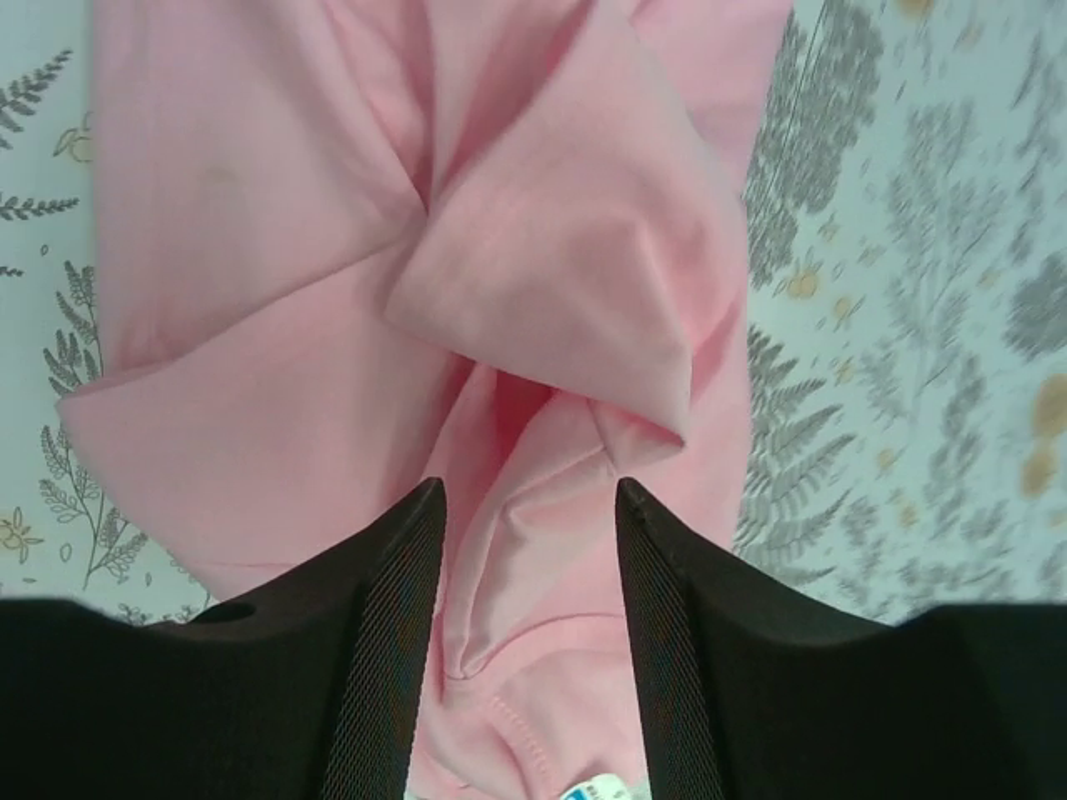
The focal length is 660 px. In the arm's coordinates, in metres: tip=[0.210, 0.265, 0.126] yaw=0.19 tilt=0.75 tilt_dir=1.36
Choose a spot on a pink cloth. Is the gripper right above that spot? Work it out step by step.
Pink cloth: at (420, 237)
Spot straight below the gripper: (432, 405)
Offset right in the picture ≈ -0.007 m
Offset up in the picture ≈ 0.061 m
Picture right, in the arm's axes = (cos(yaw), sin(yaw)) = (cos(0.19), sin(0.19)) = (0.982, 0.189)
Picture up, in the arm's axes = (-sin(yaw), cos(yaw)) = (-0.189, 0.982)
Move = offset right * picture right + offset up * picture up = -0.007 * (0.982, 0.189) + 0.061 * (-0.189, 0.982) = (-0.018, 0.059) m
New position = tip + move = (0.210, 0.265) + (-0.018, 0.059) = (0.192, 0.324) m
Length of the move = sqrt((-0.018)^2 + 0.059^2) = 0.062 m
Lined up (within 0.02 m)? 0.062 >= 0.02, so no
